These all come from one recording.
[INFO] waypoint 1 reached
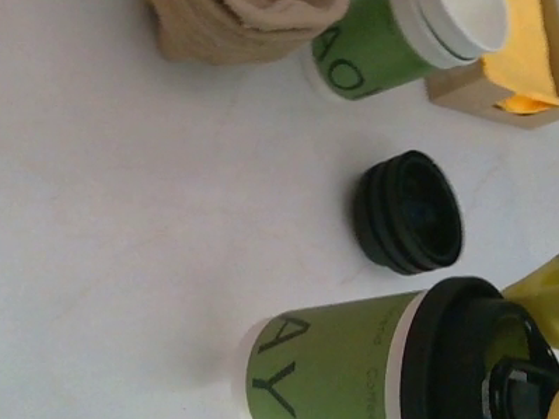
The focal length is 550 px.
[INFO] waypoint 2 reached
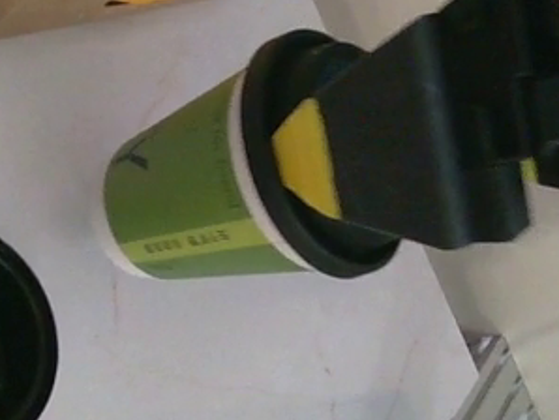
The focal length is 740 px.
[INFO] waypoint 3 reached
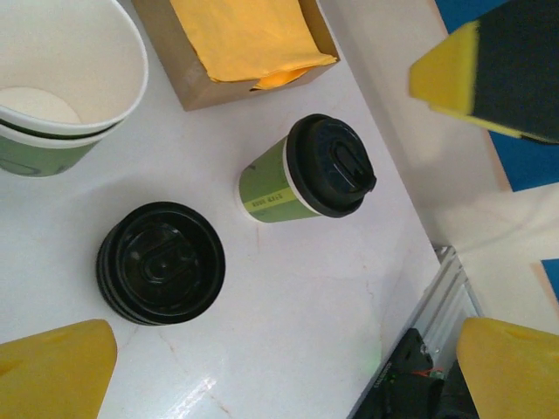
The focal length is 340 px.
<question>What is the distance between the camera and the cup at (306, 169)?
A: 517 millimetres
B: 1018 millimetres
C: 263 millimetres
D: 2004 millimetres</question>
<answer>C: 263 millimetres</answer>
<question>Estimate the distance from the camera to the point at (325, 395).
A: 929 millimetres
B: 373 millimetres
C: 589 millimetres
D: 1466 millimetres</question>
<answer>B: 373 millimetres</answer>
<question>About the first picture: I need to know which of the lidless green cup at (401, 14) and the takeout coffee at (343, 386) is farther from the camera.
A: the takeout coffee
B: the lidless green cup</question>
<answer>B: the lidless green cup</answer>
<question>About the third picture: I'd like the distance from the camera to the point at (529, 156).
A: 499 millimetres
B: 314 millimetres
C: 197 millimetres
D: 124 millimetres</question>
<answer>A: 499 millimetres</answer>
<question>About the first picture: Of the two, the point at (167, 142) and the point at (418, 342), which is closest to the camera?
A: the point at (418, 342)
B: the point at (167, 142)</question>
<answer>A: the point at (418, 342)</answer>
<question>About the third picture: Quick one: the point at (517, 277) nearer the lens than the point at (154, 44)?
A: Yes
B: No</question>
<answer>B: No</answer>
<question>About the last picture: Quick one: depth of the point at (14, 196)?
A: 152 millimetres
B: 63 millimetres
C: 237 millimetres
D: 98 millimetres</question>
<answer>C: 237 millimetres</answer>
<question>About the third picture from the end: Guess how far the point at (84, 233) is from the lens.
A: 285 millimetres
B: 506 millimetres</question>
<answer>A: 285 millimetres</answer>
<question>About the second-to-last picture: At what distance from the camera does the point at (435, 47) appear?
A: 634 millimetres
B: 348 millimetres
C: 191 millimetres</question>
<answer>C: 191 millimetres</answer>
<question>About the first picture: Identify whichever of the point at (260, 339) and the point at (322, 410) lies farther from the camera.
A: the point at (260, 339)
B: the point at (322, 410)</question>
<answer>A: the point at (260, 339)</answer>
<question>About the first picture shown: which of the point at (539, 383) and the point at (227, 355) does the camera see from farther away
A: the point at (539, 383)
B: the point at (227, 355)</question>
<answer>B: the point at (227, 355)</answer>
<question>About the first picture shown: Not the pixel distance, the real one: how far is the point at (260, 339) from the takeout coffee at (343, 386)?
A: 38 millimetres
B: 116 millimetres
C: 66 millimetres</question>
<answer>C: 66 millimetres</answer>
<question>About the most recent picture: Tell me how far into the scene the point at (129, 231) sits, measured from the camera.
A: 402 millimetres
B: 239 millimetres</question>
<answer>B: 239 millimetres</answer>
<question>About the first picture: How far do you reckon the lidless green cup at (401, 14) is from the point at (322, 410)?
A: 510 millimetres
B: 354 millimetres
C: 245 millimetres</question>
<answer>C: 245 millimetres</answer>
